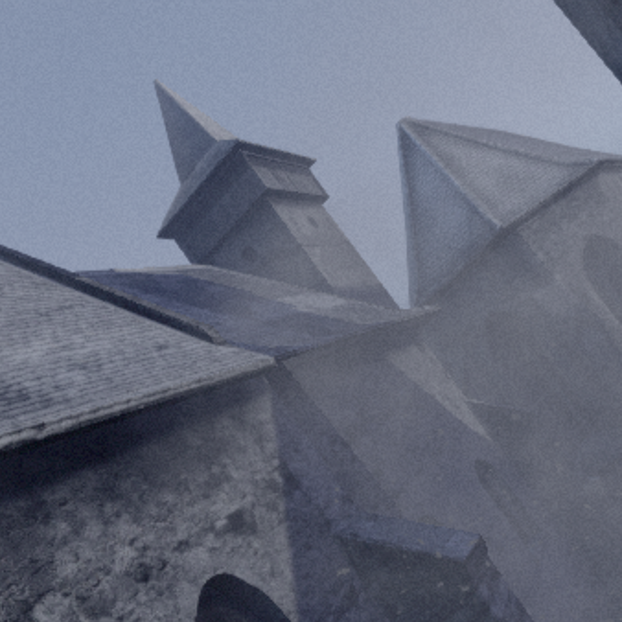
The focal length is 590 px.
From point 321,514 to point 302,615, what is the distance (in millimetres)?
1296

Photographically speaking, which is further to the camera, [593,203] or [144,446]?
[593,203]

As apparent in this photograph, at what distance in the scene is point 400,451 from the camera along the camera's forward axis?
31.2ft

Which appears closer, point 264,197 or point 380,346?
point 380,346

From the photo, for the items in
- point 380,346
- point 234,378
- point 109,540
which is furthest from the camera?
point 380,346

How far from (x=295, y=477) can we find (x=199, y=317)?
13.7 feet

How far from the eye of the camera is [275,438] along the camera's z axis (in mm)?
7271

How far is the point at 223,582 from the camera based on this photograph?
5729 millimetres

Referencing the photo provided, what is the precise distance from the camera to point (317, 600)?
19.8 ft

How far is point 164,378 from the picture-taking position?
650cm

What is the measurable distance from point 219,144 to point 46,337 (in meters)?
13.7

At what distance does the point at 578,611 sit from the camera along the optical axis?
993cm

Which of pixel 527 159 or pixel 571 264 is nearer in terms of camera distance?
pixel 571 264

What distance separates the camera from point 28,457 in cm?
526

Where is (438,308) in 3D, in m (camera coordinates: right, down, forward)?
(2.89, -0.03, 12.82)

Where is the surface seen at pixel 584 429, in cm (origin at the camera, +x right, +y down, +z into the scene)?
(617, 269, 1228)

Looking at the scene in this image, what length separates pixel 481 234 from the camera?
12638 mm

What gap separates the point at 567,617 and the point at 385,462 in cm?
464

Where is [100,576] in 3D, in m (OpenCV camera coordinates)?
(-1.66, 2.17, 4.92)

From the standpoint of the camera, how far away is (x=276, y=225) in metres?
19.0

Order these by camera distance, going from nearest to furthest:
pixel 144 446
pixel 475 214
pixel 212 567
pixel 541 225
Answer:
pixel 212 567, pixel 144 446, pixel 541 225, pixel 475 214

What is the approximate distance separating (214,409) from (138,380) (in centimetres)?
96

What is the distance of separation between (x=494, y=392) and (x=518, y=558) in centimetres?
411
